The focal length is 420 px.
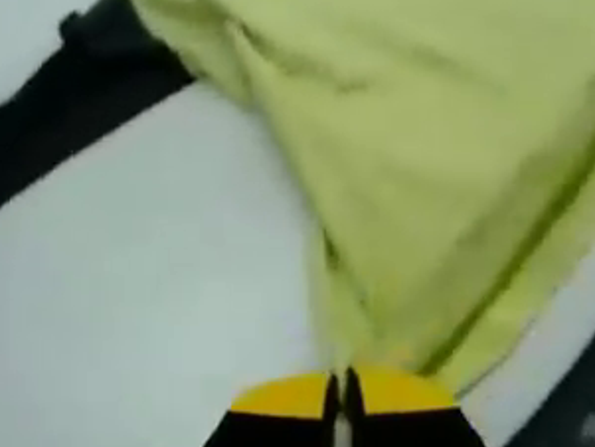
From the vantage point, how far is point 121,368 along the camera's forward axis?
0.530 ft

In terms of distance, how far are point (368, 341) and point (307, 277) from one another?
0.126 feet

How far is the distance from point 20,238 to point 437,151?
0.218m

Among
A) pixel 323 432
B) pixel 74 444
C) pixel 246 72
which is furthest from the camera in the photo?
pixel 246 72

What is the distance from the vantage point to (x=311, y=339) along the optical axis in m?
0.159

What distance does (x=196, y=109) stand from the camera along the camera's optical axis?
0.221 meters

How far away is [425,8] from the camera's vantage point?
19.7 cm

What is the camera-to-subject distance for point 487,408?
139 millimetres

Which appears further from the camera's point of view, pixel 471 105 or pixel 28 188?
pixel 28 188

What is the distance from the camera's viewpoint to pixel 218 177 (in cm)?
19.9

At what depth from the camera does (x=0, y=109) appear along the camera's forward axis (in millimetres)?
233

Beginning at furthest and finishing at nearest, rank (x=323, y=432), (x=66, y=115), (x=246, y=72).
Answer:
(x=66, y=115), (x=246, y=72), (x=323, y=432)

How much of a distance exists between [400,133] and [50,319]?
184 mm

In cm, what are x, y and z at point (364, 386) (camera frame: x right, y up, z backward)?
(1.6, -4.2, -10.1)

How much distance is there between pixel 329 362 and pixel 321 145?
0.093 m

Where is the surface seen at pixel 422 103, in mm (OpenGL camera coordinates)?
(55, 53, -177)

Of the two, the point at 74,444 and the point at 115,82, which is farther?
the point at 115,82

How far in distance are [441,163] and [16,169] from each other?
0.782 feet

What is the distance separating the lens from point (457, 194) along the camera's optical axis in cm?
16.6

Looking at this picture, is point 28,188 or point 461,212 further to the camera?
point 28,188

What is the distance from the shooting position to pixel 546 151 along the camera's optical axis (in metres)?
0.169

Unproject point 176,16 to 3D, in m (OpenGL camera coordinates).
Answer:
(-0.072, 0.117, -0.216)

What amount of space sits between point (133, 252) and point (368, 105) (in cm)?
12.7
